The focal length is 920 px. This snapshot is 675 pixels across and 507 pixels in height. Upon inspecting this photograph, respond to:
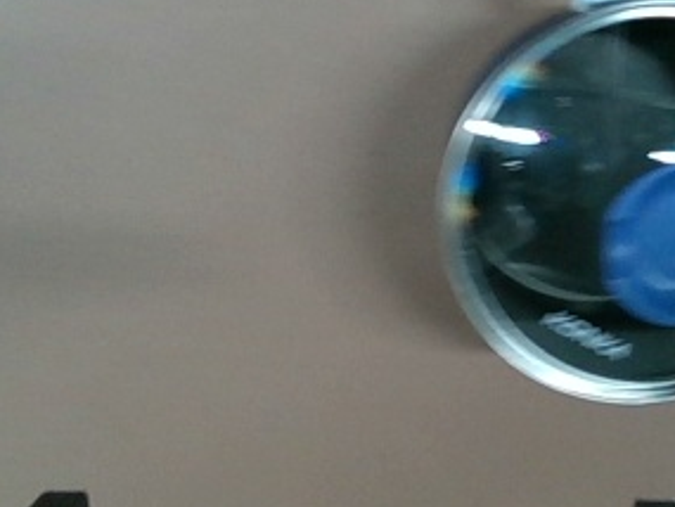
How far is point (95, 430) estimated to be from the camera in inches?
20.05

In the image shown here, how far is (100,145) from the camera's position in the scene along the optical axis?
1.514 feet

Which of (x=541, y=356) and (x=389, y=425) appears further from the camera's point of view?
(x=389, y=425)

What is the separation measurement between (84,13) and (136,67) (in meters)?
0.035

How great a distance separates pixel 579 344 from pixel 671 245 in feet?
0.273

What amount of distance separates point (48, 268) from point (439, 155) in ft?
0.680

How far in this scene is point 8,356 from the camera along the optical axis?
0.499 metres

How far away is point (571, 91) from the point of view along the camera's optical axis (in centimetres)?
38.4

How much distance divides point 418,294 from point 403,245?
2.8 cm

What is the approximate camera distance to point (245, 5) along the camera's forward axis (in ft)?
1.431

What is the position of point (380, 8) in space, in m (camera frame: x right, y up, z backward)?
(0.021, 0.117, -0.432)

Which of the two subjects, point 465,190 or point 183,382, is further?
point 183,382

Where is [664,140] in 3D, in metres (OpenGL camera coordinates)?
(0.141, 0.048, -0.384)

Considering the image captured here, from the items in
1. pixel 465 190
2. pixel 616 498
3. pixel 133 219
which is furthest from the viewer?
pixel 616 498

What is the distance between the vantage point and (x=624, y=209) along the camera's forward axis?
0.321 metres

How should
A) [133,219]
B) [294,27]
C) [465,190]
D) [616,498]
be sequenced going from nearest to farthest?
[465,190]
[294,27]
[133,219]
[616,498]

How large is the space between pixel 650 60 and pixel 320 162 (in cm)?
16.6

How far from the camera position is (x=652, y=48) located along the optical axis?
0.383 metres

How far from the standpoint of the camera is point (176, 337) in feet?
1.608

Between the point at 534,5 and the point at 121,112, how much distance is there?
20.6 centimetres

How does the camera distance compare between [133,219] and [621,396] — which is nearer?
[621,396]

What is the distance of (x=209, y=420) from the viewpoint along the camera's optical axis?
50.3cm

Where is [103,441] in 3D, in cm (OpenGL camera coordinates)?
(-12.5, -10.0, -51.1)
